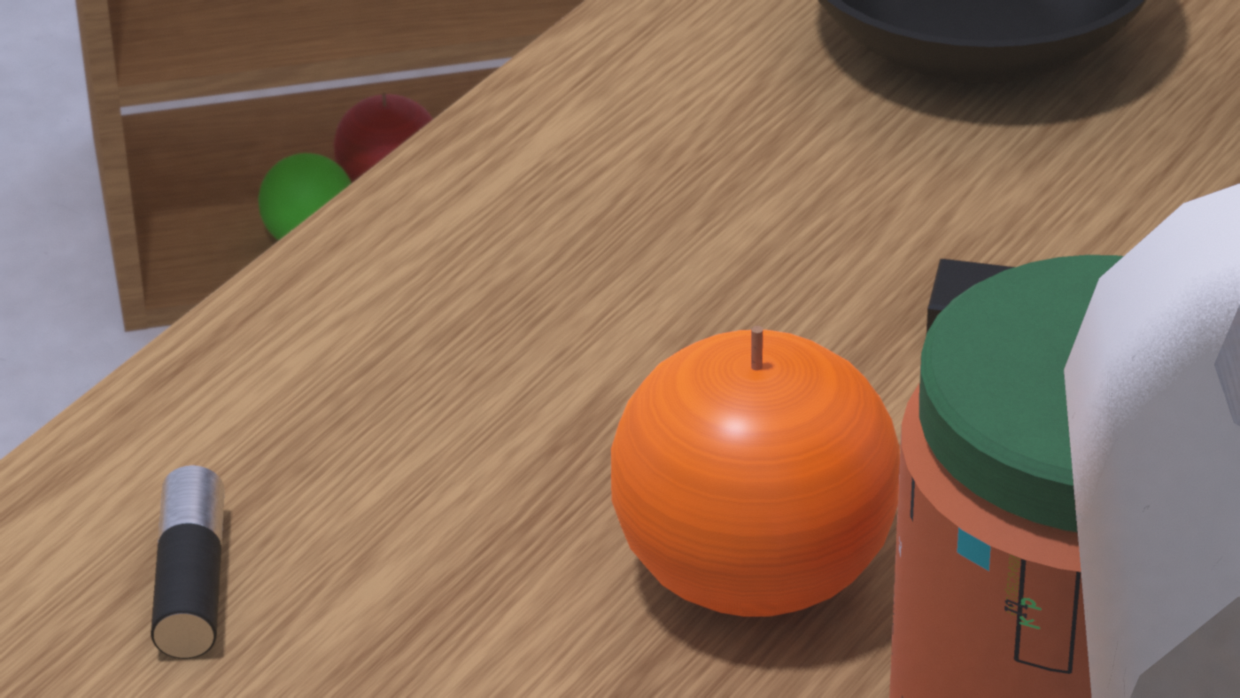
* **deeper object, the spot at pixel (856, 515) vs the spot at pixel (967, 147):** the spot at pixel (967, 147)
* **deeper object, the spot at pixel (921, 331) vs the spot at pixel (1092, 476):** the spot at pixel (921, 331)
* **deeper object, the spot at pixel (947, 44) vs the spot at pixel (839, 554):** the spot at pixel (947, 44)
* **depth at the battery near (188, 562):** 758mm
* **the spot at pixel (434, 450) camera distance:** 811mm
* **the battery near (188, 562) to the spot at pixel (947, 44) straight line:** 258mm
